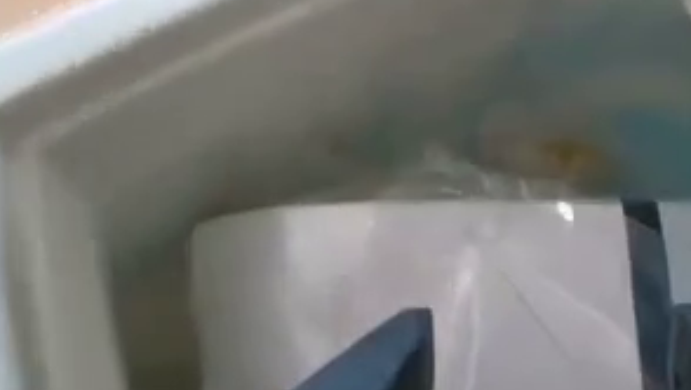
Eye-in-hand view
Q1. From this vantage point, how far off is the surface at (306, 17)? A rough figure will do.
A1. around 14 cm

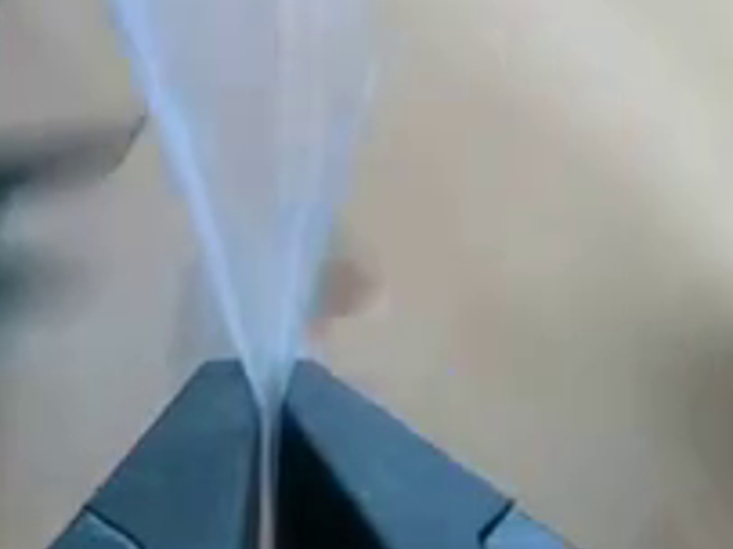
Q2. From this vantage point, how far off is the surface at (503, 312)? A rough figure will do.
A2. around 34 cm

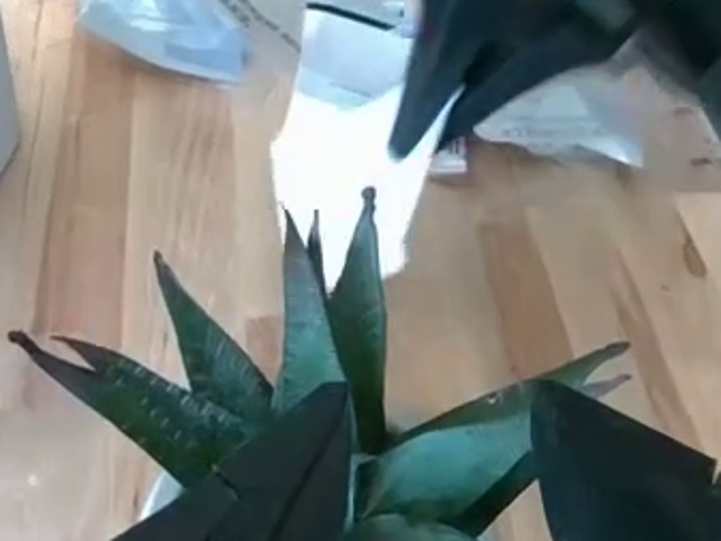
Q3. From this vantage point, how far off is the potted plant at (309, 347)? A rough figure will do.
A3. around 14 cm

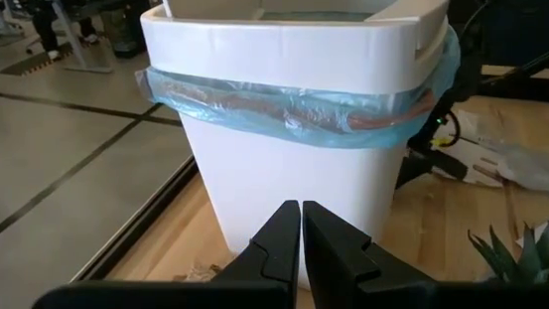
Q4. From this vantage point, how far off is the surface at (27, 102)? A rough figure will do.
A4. around 286 cm

